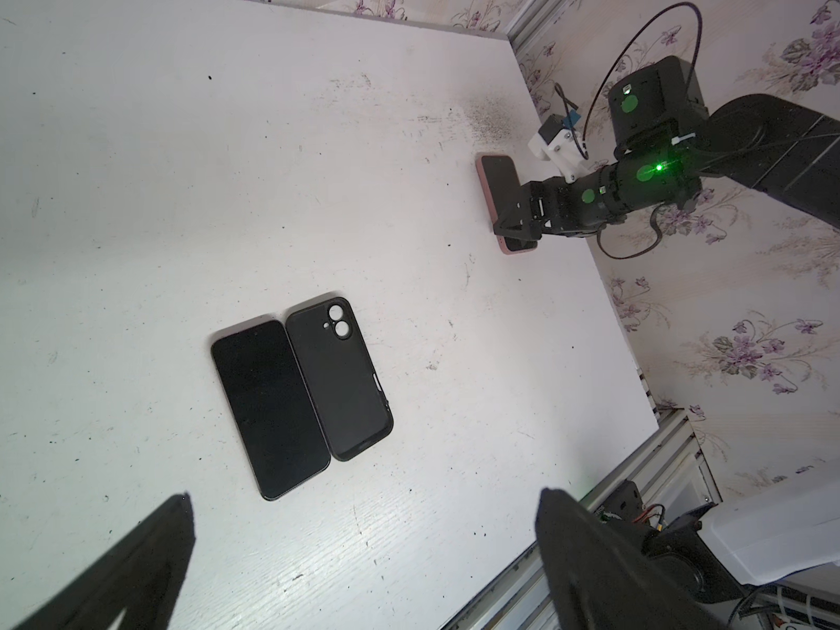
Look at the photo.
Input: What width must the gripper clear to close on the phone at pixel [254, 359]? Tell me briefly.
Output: It measures about 6.9 cm.
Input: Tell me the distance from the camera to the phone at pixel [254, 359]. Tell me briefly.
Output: 33.7 cm or so.
